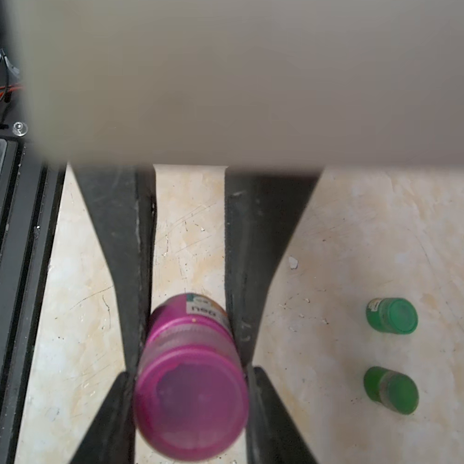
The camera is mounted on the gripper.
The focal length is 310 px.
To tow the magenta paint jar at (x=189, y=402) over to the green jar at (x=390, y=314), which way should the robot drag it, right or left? right
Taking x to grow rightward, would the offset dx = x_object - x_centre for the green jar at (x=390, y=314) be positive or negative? positive
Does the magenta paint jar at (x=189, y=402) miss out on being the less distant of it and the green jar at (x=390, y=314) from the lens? no
